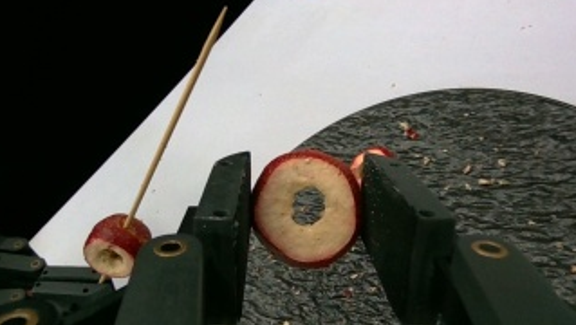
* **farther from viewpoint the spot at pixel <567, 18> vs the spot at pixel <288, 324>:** The spot at pixel <567, 18>
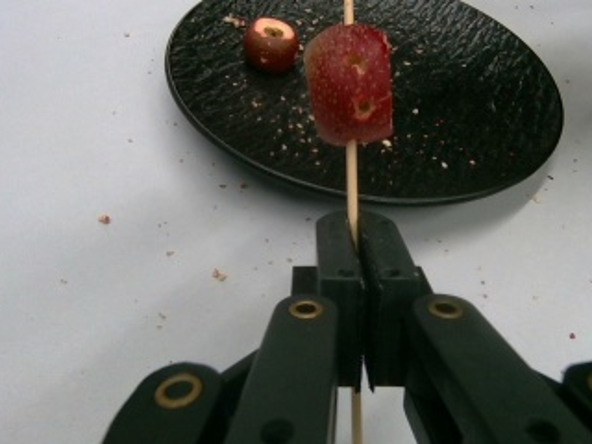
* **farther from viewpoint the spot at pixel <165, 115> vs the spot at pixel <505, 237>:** The spot at pixel <165, 115>
